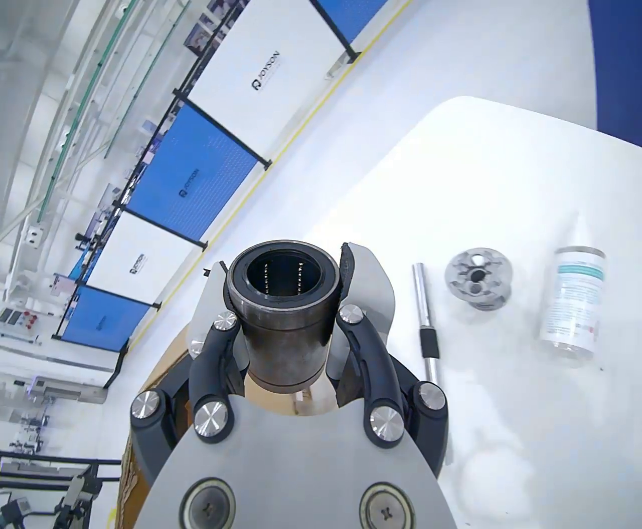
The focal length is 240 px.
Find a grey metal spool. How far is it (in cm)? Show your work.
Location: (478, 274)
Edges: (466, 301), (496, 251)
Apparent size = sqrt((496 - 466)**2 + (301 - 251)**2) = 58 px
Physical size ~ 5.5 cm
Depth = focal length * physical size / apparent size = 240 * 5.5 / 58 = 22.8 cm
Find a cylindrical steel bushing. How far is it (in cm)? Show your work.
Location: (284, 287)
Edges: (274, 241), (309, 385)
Apparent size = sqrt((309 - 274)**2 + (385 - 241)**2) = 148 px
Physical size ~ 7.4 cm
Depth = focal length * physical size / apparent size = 240 * 7.4 / 148 = 12.0 cm
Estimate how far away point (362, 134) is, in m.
1.80
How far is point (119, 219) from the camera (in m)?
2.78
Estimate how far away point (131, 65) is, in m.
3.19
